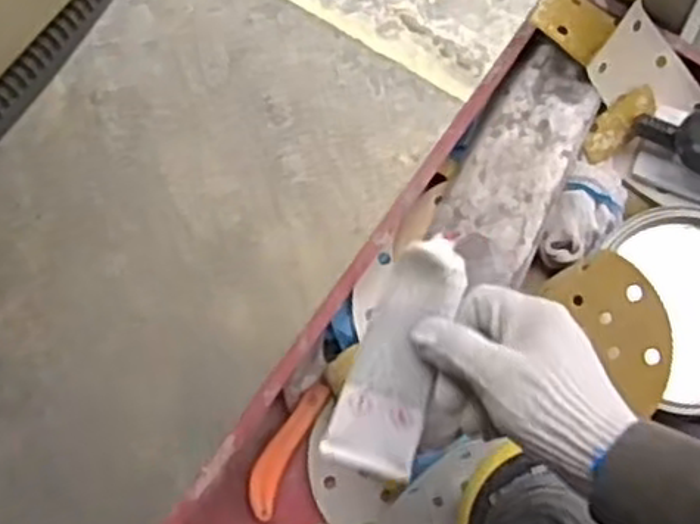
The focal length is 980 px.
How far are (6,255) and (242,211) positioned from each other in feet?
1.18

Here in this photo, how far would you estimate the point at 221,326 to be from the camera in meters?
1.51

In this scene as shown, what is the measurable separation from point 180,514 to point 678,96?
501 mm

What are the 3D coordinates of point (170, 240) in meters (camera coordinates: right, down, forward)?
(-0.269, -0.036, 1.548)

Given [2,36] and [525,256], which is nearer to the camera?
[525,256]

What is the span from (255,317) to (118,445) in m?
0.26

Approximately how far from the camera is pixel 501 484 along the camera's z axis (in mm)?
720

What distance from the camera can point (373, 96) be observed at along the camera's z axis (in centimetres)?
158.1

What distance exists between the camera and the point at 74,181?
5.226 ft

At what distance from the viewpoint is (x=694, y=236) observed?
2.375 feet

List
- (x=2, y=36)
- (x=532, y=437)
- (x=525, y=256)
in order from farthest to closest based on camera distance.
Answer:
(x=2, y=36) → (x=525, y=256) → (x=532, y=437)

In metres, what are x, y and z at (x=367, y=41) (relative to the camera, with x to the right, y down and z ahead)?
(0.029, -0.370, 1.621)

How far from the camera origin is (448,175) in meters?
0.79

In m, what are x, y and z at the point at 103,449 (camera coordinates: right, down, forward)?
(-0.347, 0.265, 1.508)

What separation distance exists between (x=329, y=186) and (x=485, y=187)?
2.573ft

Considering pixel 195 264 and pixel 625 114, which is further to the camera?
pixel 195 264

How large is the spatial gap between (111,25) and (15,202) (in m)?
0.32

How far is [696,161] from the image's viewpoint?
0.72 meters

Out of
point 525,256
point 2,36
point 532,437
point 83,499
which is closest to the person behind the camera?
point 532,437

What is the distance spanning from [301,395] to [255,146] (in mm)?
851

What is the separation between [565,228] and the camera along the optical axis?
2.431 feet

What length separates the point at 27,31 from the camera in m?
1.05

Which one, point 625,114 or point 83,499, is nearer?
point 625,114
